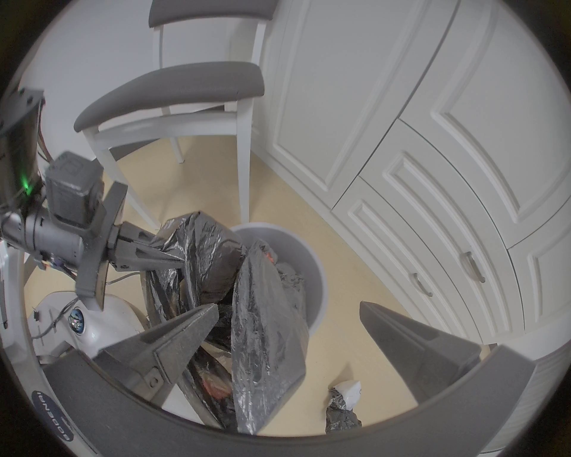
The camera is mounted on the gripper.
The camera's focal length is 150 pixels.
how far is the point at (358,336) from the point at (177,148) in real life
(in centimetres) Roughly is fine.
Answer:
Best guess: 105 cm.
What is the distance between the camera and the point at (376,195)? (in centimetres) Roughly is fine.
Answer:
The depth is 38 cm.
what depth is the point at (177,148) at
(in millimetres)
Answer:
That's 562 mm.
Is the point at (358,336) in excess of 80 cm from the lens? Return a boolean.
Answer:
false
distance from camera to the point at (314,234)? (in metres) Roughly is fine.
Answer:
0.58 m.
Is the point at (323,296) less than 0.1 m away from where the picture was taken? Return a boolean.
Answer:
false
